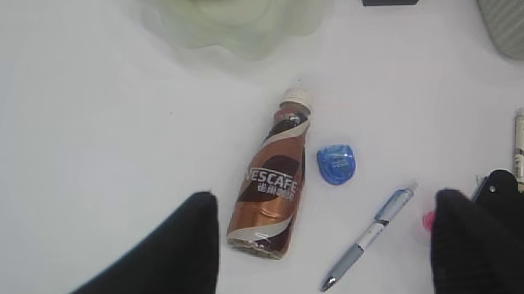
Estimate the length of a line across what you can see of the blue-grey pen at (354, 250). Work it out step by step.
True size ≈ 14.6 cm
Edges: (321, 289), (412, 184)
Apparent size = √((412 − 321)² + (289 − 184)²) = 139 px
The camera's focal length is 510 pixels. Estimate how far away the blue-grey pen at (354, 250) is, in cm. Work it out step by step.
Depth = focal length × true size ÷ apparent size = 510 × 14.6 ÷ 139 = 53.6 cm
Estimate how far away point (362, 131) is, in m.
0.560
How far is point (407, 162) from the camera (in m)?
0.558
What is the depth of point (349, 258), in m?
0.500
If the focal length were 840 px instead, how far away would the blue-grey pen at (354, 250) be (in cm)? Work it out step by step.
Depth = focal length × true size ÷ apparent size = 840 × 14.6 ÷ 139 = 88.2 cm
